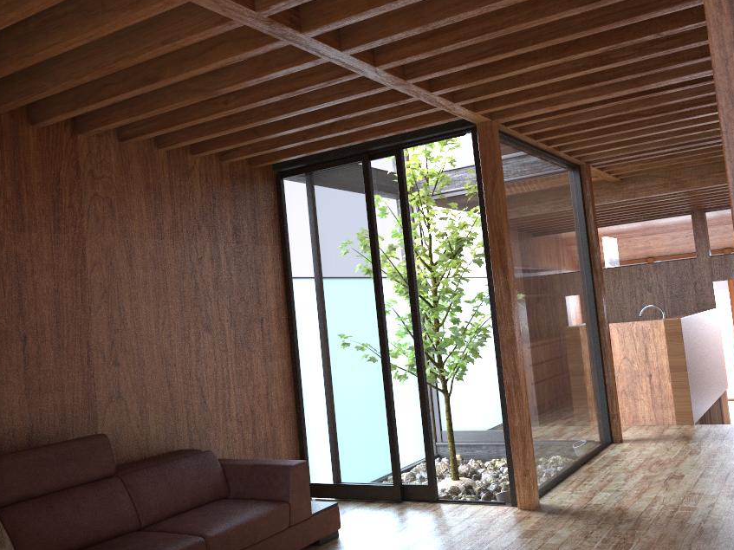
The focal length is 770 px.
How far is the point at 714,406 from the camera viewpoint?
8017 mm

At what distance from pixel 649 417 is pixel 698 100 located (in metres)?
3.26

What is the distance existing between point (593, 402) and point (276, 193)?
294 cm

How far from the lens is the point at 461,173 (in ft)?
22.9

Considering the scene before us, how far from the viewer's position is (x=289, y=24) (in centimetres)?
286

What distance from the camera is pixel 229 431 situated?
15.6 feet

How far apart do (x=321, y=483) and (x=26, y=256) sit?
2.55 meters

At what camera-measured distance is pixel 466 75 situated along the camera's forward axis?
379 centimetres

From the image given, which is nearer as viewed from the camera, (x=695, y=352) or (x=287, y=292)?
(x=287, y=292)

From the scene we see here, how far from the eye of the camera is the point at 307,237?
17.5ft

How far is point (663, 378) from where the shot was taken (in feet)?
22.6

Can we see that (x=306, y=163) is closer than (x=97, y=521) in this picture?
No

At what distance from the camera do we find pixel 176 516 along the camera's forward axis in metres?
3.76

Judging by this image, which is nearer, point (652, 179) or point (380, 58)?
point (380, 58)

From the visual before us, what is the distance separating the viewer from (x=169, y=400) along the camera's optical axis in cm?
436

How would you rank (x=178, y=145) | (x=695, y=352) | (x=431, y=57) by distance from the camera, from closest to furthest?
(x=431, y=57), (x=178, y=145), (x=695, y=352)

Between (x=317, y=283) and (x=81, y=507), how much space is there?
7.53 ft

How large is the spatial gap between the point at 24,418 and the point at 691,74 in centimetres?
374

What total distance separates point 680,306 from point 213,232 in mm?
6392

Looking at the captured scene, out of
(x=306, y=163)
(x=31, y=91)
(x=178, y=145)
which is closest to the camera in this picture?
(x=31, y=91)

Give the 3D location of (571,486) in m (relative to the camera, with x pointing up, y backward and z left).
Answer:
(-1.35, -4.94, -1.31)

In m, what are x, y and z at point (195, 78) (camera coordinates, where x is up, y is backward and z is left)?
(0.92, -3.59, 0.81)

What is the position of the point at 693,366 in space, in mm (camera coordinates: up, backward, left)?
(-843, -7086, -3002)
